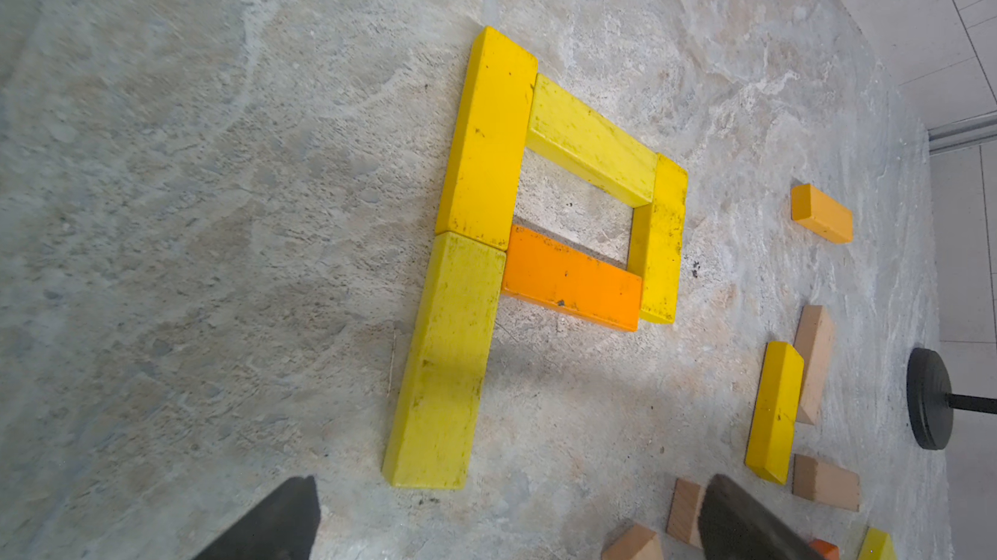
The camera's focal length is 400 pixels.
teleop here, will the paler yellow bar @ column 434, row 426 fit between the pads at 0.04 metres open?
(A) No
(B) Yes
B

between the orange block @ column 554, row 276 and the tan block @ column 815, row 336 which is further from camera
(A) the orange block
(B) the tan block
B

The orange block @ column 554, row 276: how wide?
(A) 0.028 metres
(B) 0.052 metres
(C) 0.097 metres
A

Please tell me the depth of the paler yellow bar @ column 434, row 426 as seen from the camera.
(A) 0.066 metres
(B) 0.145 metres
B

